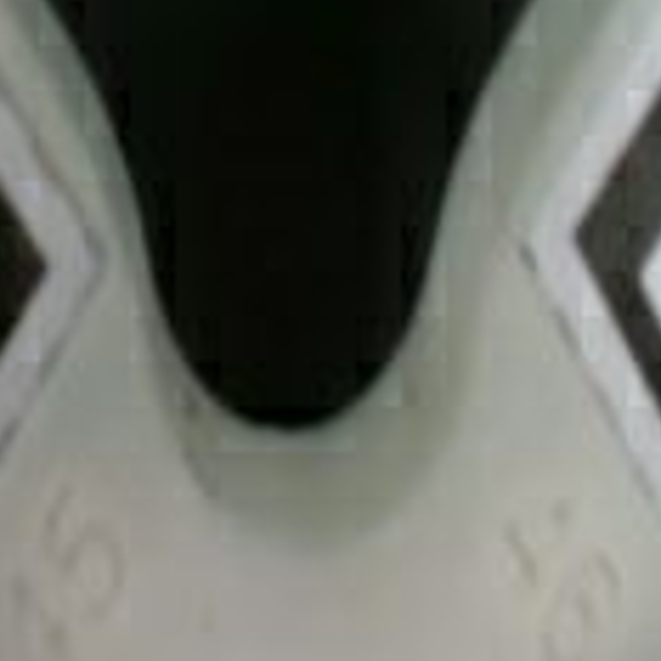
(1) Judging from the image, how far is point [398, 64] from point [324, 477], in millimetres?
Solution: 37 millimetres.
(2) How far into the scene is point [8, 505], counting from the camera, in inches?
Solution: 2.6 inches.
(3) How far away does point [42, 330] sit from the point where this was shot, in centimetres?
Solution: 6.3 centimetres.
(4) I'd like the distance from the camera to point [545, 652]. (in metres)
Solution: 0.074 metres.
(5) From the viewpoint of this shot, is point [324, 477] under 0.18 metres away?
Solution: Yes.
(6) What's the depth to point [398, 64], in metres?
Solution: 0.103 metres.
